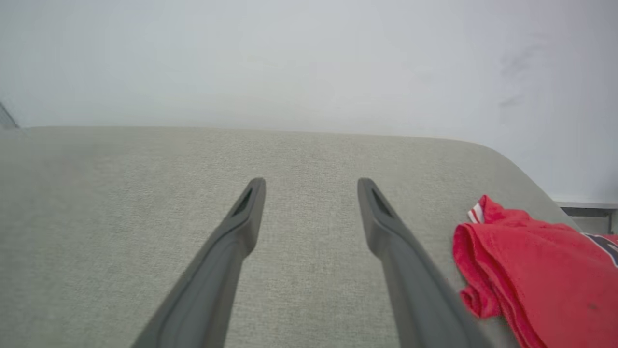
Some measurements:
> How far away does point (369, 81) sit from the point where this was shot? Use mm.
Around 539 millimetres.
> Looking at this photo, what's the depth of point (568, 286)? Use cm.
Around 17.7 centimetres.
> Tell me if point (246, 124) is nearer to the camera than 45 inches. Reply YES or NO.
YES.
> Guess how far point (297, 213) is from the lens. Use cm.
Around 26.8 centimetres.
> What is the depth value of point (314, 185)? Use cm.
Around 30.8 centimetres.
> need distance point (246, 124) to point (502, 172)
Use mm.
Around 546 millimetres.
